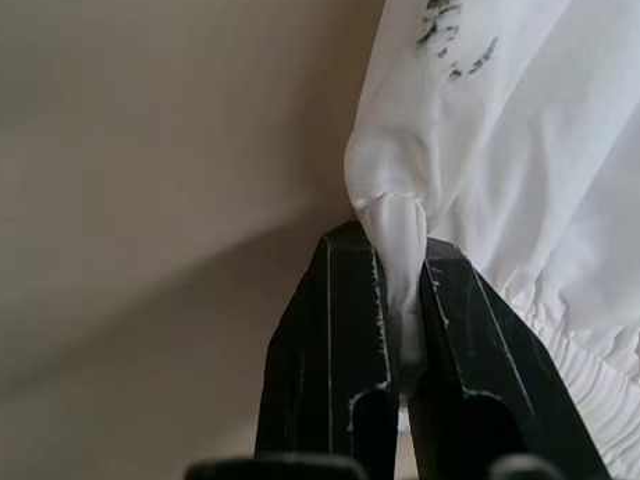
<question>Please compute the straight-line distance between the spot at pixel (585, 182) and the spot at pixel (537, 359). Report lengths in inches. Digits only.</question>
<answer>1.8</answer>
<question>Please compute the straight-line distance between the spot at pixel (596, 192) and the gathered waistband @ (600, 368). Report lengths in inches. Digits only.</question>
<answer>1.7</answer>
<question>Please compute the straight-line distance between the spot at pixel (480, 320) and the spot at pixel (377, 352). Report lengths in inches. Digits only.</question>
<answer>0.6</answer>
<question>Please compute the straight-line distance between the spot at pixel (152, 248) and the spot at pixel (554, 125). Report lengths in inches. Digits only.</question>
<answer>2.7</answer>
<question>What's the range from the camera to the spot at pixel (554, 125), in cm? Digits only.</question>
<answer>9.0</answer>
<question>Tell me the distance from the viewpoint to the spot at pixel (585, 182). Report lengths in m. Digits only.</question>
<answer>0.098</answer>
